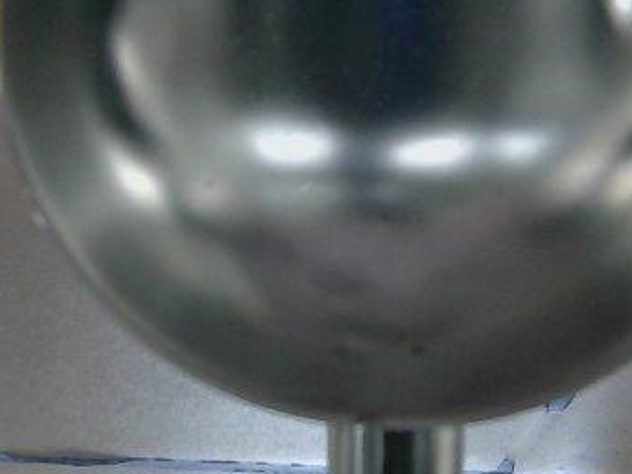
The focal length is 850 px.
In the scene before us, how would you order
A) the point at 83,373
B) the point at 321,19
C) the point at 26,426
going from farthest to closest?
the point at 26,426 → the point at 83,373 → the point at 321,19

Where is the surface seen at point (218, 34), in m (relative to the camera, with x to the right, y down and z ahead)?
(-0.011, -0.023, 0.094)

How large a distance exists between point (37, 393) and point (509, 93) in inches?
12.69

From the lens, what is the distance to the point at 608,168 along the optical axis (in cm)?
10.0

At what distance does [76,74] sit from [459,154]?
1.81 inches

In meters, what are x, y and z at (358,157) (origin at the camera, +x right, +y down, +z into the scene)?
(0.005, -0.009, 0.096)

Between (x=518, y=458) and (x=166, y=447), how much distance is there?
18.0 centimetres

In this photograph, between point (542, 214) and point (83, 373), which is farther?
point (83, 373)

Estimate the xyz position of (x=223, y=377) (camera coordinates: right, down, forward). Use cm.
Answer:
(-1.2, 1.8, 11.0)

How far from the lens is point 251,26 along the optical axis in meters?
0.094

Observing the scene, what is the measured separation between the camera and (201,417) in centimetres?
39.7

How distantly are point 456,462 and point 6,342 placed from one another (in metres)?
0.271

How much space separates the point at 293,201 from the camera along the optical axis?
0.318 feet

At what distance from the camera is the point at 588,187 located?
0.100 meters

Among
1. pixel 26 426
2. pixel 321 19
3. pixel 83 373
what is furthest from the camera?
pixel 26 426

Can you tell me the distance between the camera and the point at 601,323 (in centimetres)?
10.7

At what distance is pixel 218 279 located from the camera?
4.02 inches

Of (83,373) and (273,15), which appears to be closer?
(273,15)

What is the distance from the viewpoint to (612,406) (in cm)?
40.9

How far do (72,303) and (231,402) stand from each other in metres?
0.097

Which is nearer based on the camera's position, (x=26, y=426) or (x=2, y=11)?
(x=2, y=11)

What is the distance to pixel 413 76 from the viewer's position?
0.309ft
